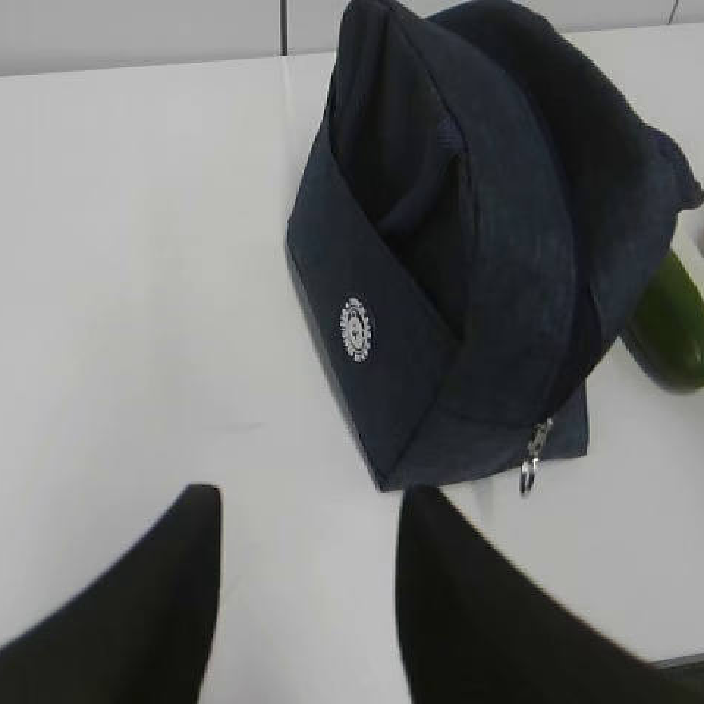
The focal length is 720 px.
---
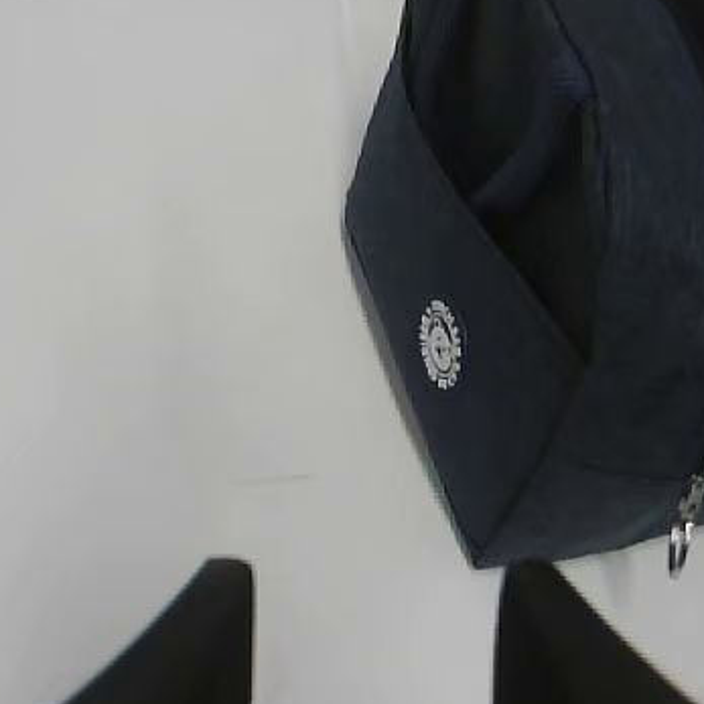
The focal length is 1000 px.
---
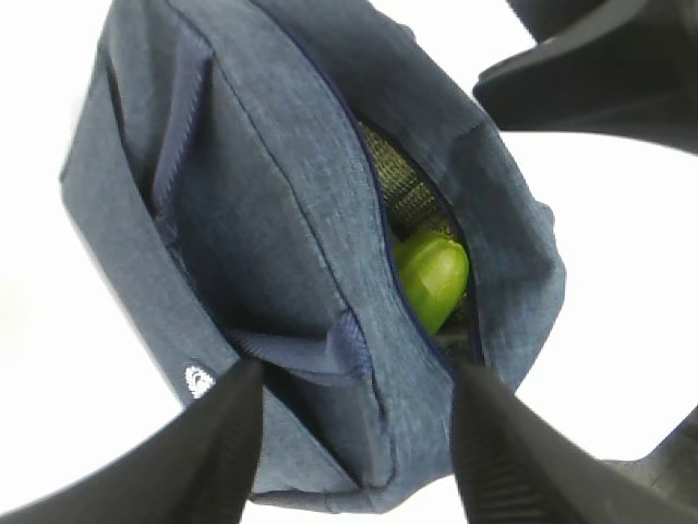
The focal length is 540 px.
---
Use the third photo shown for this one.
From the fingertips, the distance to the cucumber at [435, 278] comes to 10.2 centimetres.
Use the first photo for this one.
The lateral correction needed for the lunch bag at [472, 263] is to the right.
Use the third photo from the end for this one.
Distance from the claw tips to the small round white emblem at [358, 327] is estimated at 26.3 centimetres.
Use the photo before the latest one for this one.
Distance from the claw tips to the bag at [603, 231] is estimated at 16.8 centimetres.
